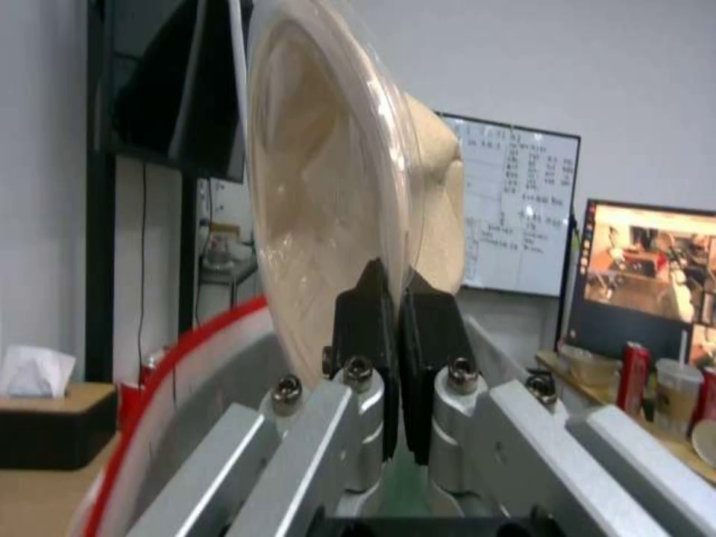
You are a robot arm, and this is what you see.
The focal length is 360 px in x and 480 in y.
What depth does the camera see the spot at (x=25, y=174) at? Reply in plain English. The camera is separated from the spot at (x=25, y=174) by 27.5 inches.
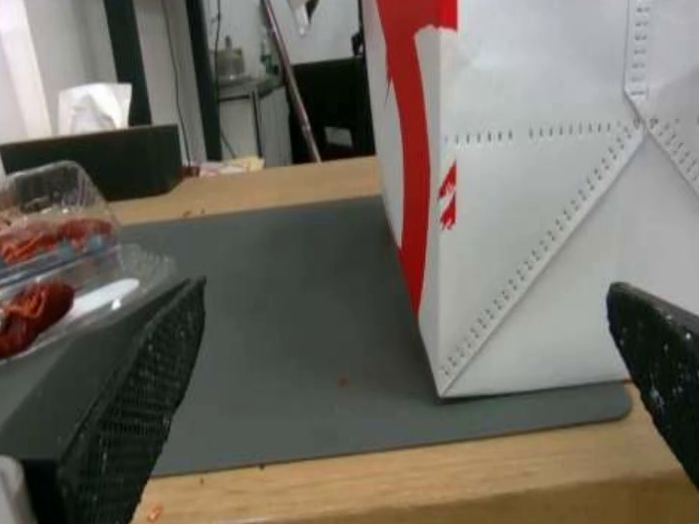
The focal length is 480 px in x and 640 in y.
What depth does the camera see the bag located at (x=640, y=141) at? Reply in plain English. The camera is separated from the bag located at (x=640, y=141) by 8.5 inches.
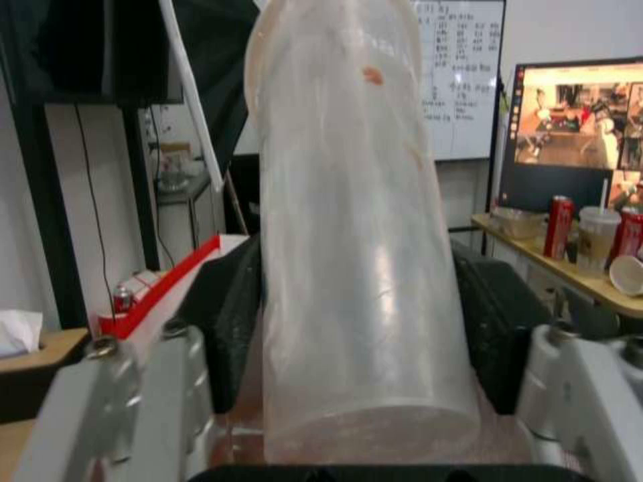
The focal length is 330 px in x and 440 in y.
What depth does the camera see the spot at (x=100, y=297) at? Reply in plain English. The camera is separated from the spot at (x=100, y=297) by 39.1 inches.
